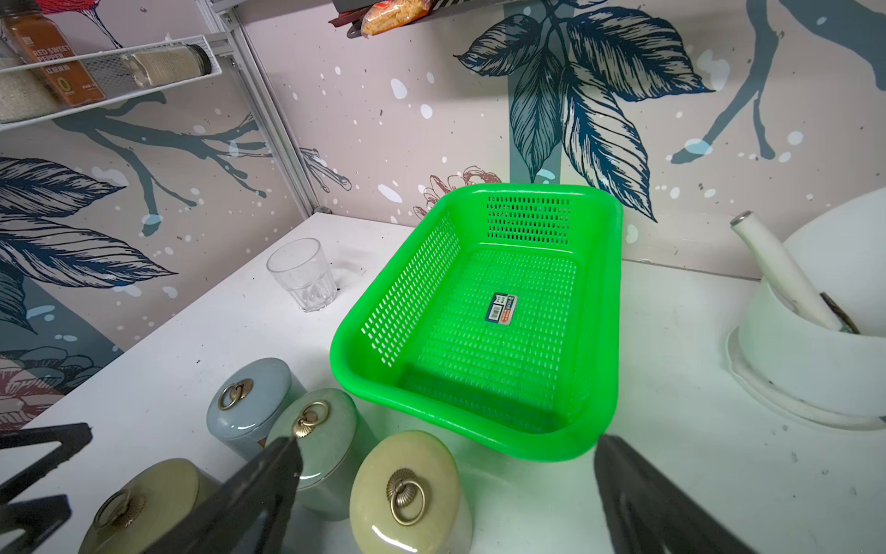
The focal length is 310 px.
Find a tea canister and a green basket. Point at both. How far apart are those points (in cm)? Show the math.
Tea canister: at (410, 512), depth ≈ 20.0 cm
Green basket: at (518, 385), depth ≈ 35.0 cm
Gap across the image ≈ 10.8 cm
Depth gap = 35.0 − 20.0 = 15.0 cm
Distance = √(gap across the image² + depth gap²) = √(10.8² + 15.0²) = 18.5 cm
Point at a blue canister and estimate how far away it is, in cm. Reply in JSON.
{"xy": [256, 393], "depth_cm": 29.5}
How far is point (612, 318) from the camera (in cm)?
27.9
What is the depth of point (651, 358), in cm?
35.1
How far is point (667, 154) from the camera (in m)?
0.422
